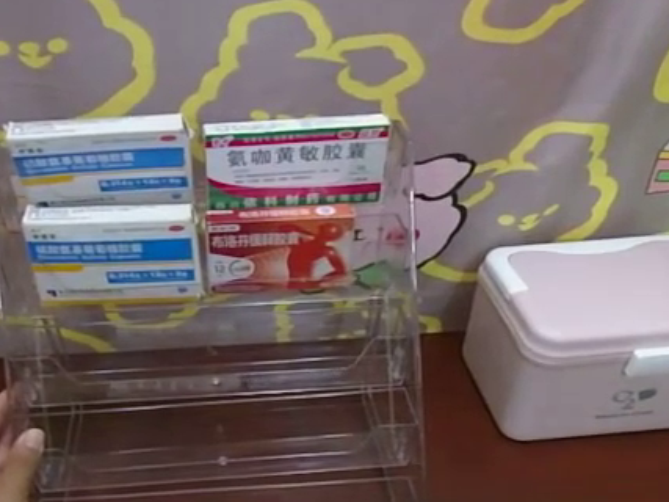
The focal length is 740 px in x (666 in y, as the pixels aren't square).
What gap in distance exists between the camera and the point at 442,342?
2.754 ft

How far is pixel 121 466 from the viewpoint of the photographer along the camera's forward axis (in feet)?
2.156

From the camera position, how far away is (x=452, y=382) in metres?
0.796

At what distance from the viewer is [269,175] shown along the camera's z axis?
0.555 meters

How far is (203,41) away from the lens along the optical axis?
0.582m

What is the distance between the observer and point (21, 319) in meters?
0.546

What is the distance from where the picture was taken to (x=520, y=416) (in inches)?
28.44

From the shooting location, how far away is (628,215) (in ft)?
2.602
